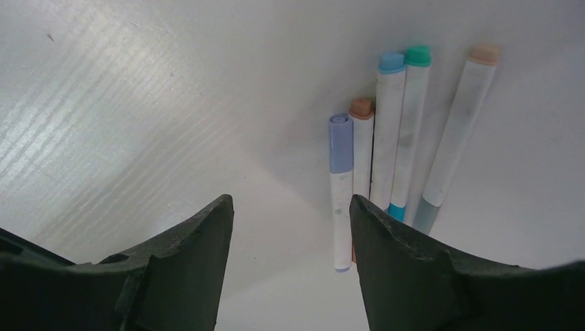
camera to point (512, 31) longer than camera to point (283, 230)? True or false?
False
camera to point (148, 90) longer than camera to point (338, 196)? True or false?
False
camera to point (283, 256) longer than camera to point (32, 75)? True or false?
True
Judging from the image, how far is point (338, 196) from point (283, 230) in mm?
52
Could you work out the distance between point (283, 256) and point (148, 90) in mm?
145
